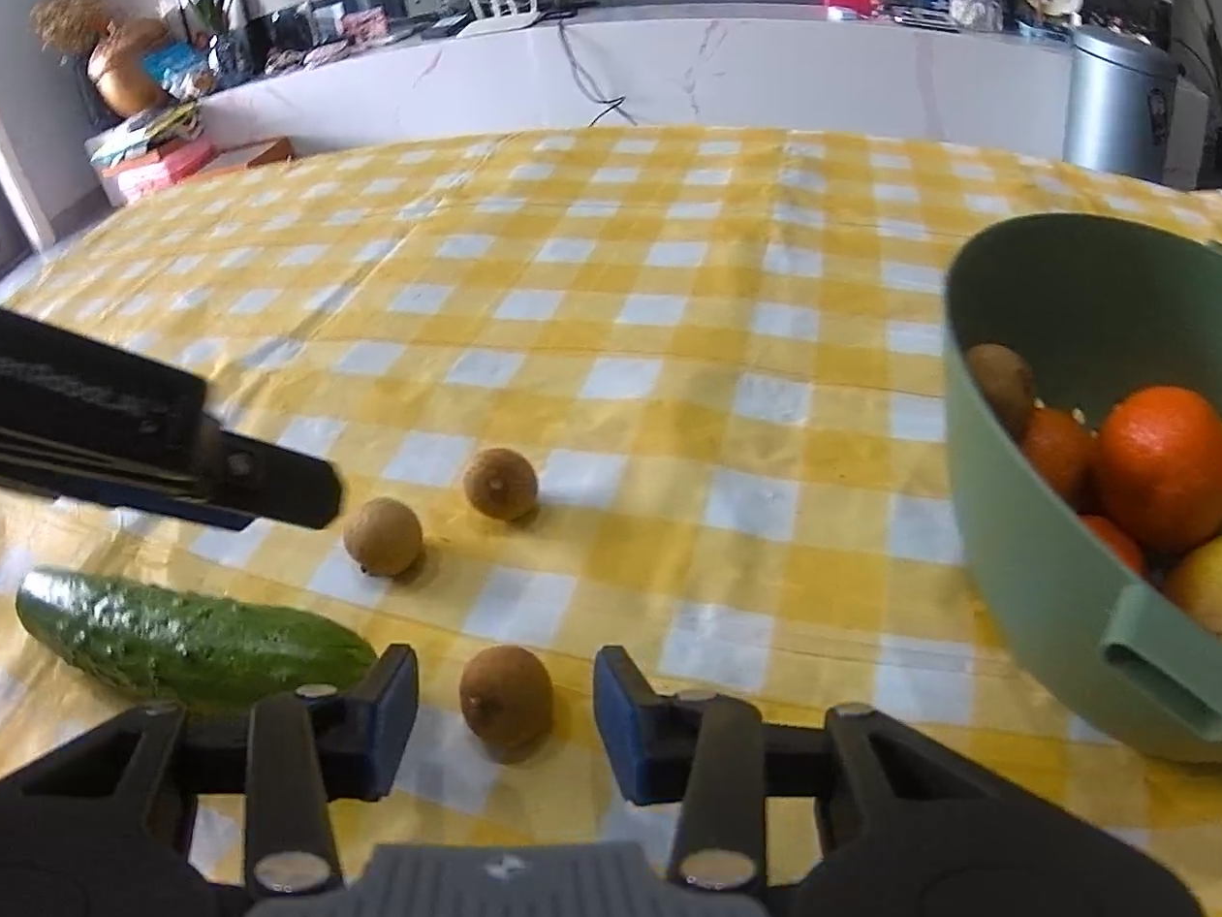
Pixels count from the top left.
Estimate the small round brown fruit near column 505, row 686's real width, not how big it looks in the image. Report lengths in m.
approximately 0.024 meters
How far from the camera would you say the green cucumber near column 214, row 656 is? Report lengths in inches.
approximately 7.6 inches
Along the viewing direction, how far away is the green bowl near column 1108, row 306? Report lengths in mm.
approximately 198 millimeters
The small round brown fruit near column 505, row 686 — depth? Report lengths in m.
approximately 0.182 meters
